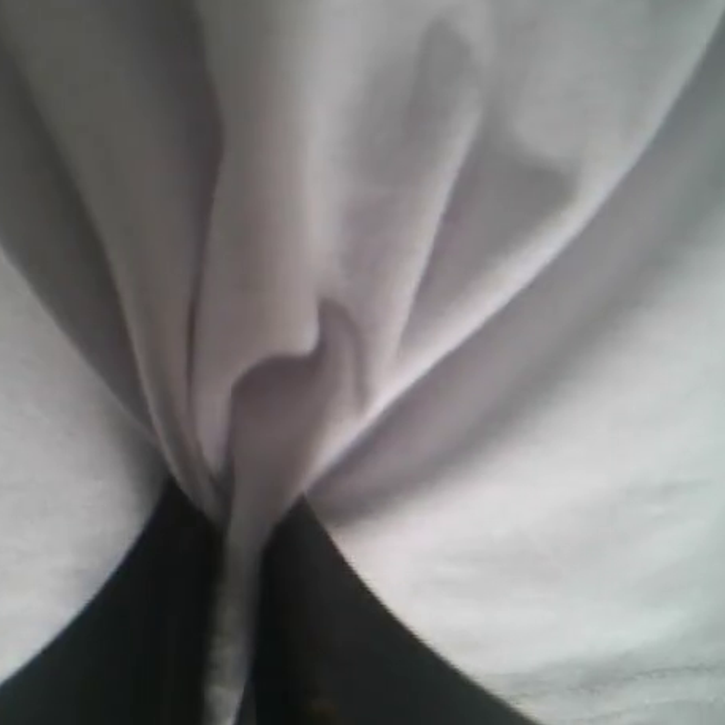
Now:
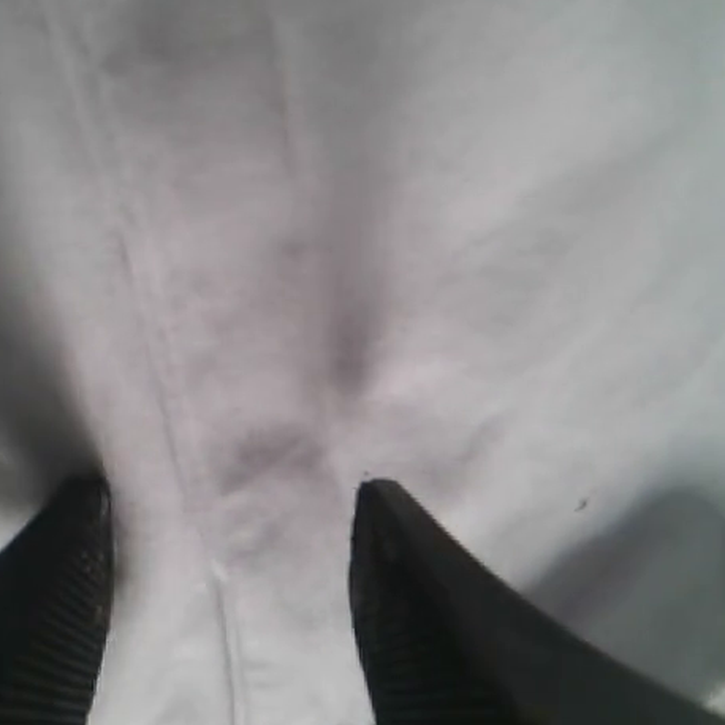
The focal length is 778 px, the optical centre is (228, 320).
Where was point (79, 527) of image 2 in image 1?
on the gripper
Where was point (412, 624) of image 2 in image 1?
on the gripper
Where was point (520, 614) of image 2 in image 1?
on the gripper
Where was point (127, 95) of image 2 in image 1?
out of view
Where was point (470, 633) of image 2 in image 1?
on the gripper
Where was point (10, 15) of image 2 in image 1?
out of view
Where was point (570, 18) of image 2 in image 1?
out of view
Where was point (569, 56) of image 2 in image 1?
out of view
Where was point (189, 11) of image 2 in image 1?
out of view
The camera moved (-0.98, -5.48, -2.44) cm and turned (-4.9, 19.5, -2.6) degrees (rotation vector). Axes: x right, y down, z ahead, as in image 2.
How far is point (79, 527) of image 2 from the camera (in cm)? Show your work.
In image 1: it moves with the camera, so can't triangulate
Depth ≈ 9.8 cm
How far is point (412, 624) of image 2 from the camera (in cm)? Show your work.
In image 1: it moves with the camera, so can't triangulate
Depth ≈ 9.3 cm
